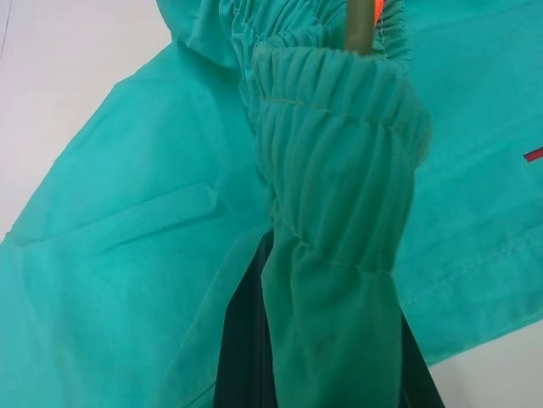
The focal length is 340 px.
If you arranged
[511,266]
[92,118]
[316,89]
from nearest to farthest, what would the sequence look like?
[316,89] → [511,266] → [92,118]

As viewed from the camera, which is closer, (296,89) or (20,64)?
(296,89)

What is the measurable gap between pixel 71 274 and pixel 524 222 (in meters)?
0.20

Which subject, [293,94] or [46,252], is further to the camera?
[46,252]

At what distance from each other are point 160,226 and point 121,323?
44 mm

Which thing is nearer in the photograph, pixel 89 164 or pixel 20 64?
pixel 89 164

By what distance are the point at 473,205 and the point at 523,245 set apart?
0.02m

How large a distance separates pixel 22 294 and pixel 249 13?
0.16 m

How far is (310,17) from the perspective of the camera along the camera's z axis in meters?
0.09

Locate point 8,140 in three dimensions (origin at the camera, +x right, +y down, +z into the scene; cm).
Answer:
(-18.5, -4.5, 23.0)

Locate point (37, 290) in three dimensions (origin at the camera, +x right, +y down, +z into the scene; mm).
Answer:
(-111, 40, 155)

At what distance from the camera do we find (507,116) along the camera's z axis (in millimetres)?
143

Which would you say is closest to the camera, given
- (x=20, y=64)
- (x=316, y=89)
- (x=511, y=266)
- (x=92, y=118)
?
(x=316, y=89)

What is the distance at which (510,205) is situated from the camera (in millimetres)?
133

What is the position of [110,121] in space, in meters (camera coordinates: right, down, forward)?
(-0.082, -0.042, 0.167)

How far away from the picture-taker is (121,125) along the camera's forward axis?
164 millimetres

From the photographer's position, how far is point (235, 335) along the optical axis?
0.06 m

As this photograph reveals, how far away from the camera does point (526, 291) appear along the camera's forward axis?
0.402 ft

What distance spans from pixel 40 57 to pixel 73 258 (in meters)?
0.19

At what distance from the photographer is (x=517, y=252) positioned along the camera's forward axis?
0.13 meters

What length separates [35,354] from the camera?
0.493 ft

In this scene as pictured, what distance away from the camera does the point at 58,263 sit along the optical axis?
0.15m
